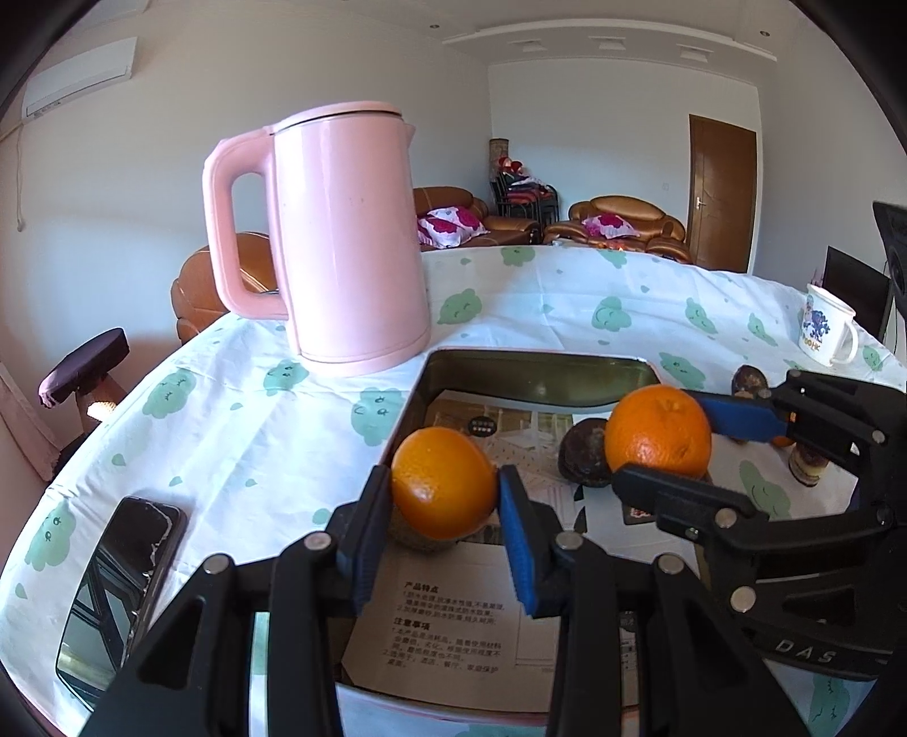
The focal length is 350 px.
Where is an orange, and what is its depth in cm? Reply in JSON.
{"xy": [442, 479], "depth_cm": 10.4}
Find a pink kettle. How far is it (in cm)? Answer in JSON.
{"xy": [351, 300], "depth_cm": 26.5}
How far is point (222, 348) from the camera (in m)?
0.304
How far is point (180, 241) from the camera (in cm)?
153.0
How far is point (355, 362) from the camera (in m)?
0.286
